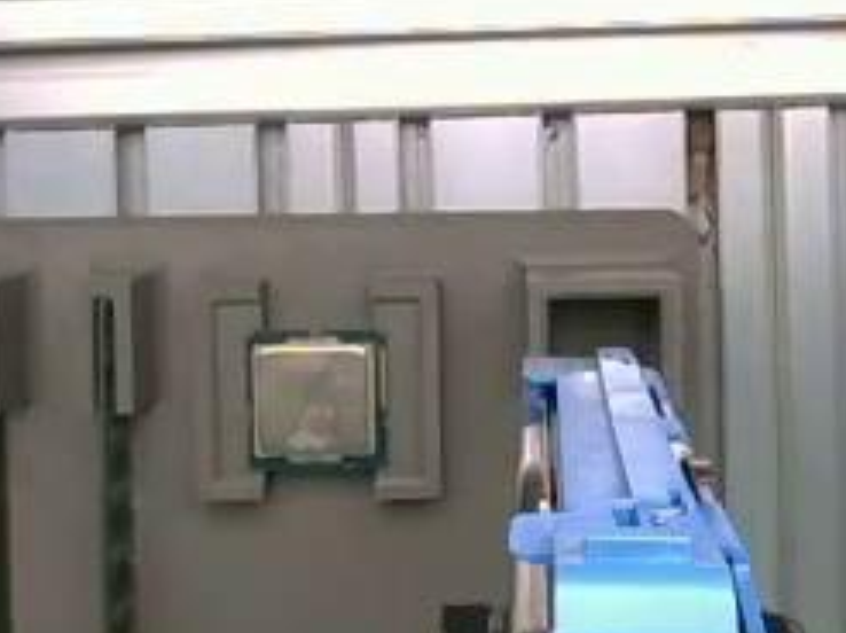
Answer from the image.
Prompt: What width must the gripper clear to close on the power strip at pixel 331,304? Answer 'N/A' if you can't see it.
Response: N/A

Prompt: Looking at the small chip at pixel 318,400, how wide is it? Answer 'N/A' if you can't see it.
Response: 0.035 m

